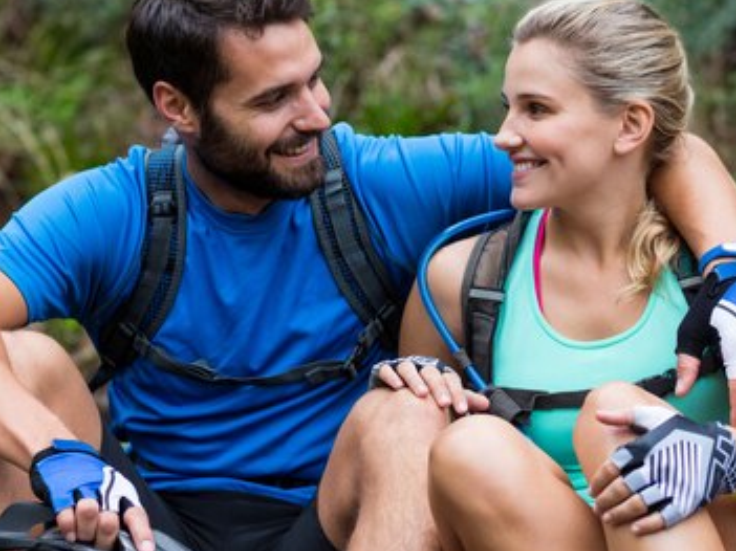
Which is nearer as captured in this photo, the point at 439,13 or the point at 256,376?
the point at 256,376

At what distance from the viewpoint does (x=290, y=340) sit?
26.0 ft

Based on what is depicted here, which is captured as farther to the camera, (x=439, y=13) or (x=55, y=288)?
(x=439, y=13)

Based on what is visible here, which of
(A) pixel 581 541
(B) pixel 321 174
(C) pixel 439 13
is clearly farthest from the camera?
(C) pixel 439 13

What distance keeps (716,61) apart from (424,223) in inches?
296

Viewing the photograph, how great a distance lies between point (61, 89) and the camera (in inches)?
612

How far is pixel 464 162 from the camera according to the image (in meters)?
8.03

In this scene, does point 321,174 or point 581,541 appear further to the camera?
point 321,174

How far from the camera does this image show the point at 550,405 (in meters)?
7.03

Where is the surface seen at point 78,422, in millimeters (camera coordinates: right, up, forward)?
(-637, -323, 7608)

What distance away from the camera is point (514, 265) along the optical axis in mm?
7470

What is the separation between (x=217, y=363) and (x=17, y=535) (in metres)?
1.38

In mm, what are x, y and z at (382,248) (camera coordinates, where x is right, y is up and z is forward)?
(34, 63, 8002)

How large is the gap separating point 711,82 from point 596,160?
8.08 meters

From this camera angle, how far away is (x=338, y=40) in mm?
14284

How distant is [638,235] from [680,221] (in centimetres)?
10

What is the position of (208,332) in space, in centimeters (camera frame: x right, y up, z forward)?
(-36, -13, 788)

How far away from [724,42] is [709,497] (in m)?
9.21

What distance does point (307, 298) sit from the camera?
7945mm

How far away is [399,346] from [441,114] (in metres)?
5.69

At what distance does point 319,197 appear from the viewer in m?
7.95

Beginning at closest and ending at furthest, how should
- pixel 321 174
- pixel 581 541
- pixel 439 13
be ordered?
pixel 581 541
pixel 321 174
pixel 439 13

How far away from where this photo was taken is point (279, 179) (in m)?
7.79
